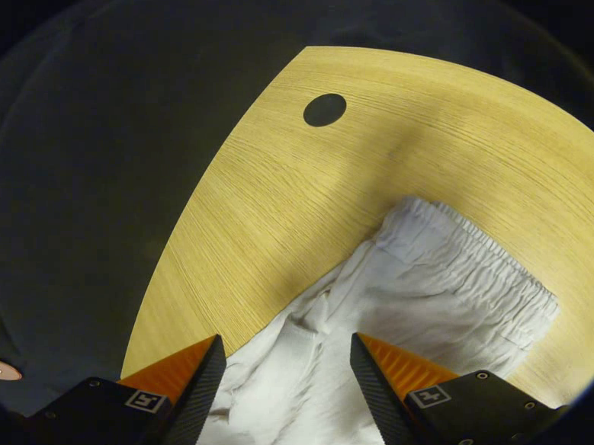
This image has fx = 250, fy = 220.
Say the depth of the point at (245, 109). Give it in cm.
Approximately 35.3 centimetres.
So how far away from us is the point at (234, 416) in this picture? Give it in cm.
Looks like 19.9 centimetres.
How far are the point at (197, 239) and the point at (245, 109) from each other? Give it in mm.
Just about 247 millimetres.
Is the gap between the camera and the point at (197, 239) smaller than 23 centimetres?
no
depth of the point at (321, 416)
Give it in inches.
Looks like 6.5 inches.
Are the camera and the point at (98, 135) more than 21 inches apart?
no
